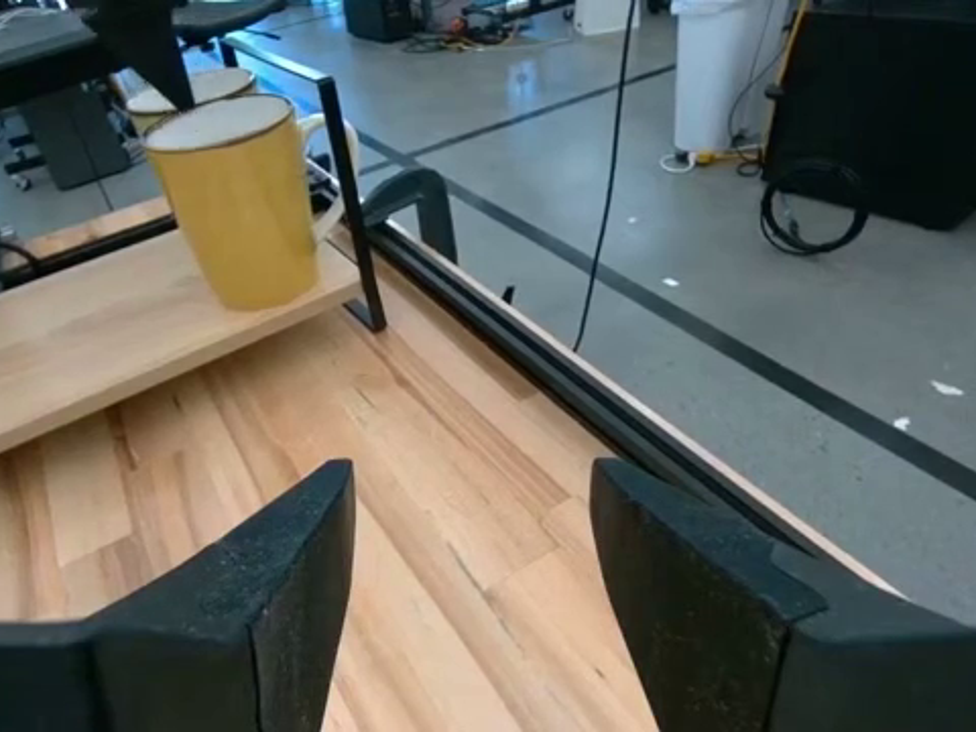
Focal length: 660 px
Prompt: If the gripper slid straight sideways into the mug at pixel x=226, y=149, which side of the mug at pixel x=226, y=149, as the camera sees it, would not take the hit, left or right?
Response: left

Prompt: In normalised coordinates running from -1 at the left edge to +1 at the right edge, is the white handle at pixel x=312, y=123's horizontal coordinate positive or negative?
Response: negative

